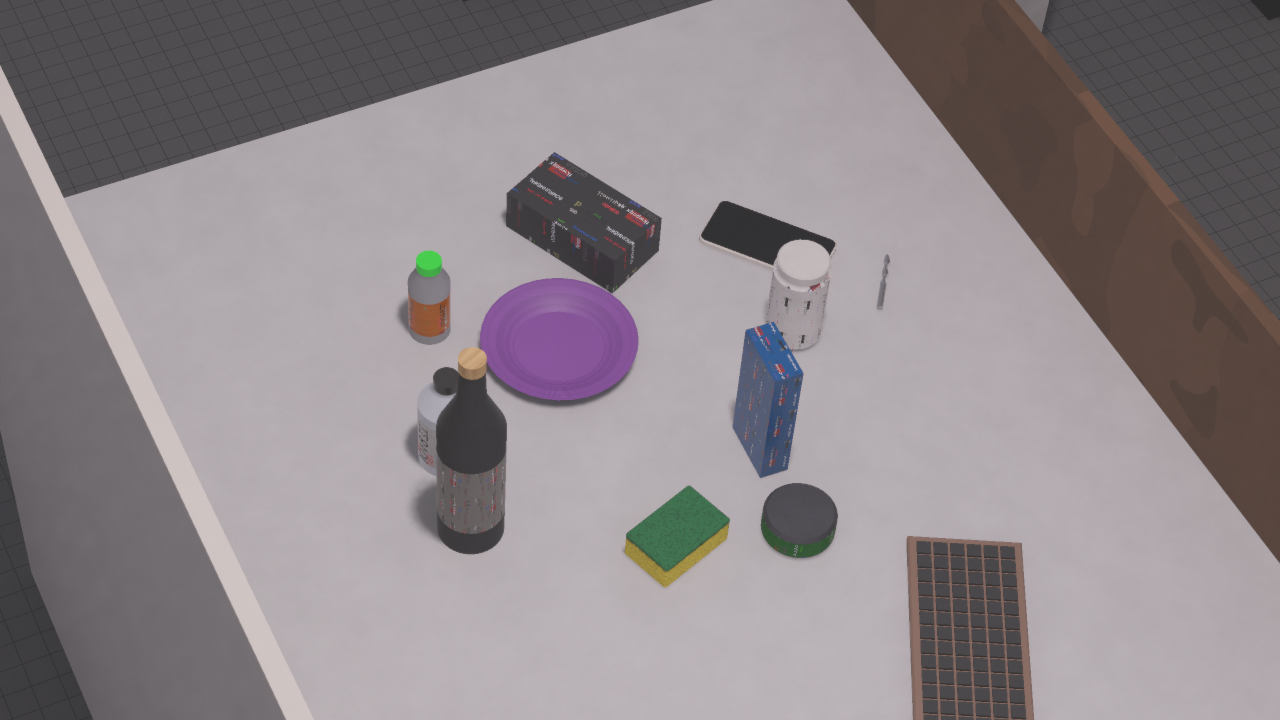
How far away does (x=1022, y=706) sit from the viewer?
2.819 metres

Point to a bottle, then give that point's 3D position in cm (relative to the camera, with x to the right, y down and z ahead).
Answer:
(471, 462), at (-18.0, 10.9, 279.2)

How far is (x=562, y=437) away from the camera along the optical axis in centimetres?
303.6

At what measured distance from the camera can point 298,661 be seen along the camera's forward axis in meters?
2.824

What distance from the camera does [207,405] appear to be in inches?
119.54

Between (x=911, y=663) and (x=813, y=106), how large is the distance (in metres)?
0.859

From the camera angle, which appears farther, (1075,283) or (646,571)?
(1075,283)

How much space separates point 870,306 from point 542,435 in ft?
1.476

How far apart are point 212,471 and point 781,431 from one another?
64.9cm

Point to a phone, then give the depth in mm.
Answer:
(754, 234), 3242 mm

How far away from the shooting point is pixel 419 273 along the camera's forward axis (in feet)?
9.953

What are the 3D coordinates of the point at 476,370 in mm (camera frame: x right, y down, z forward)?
(-169, 11, 2709)

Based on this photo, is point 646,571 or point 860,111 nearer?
point 646,571

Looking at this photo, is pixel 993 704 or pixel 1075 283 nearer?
pixel 993 704

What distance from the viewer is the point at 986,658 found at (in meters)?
2.855

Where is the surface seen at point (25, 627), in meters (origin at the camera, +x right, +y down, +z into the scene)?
(-0.873, 0.380, 3.713)

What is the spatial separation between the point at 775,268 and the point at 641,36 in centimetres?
53.5

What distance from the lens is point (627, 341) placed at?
311.3 cm

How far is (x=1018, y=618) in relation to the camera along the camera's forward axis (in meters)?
2.891
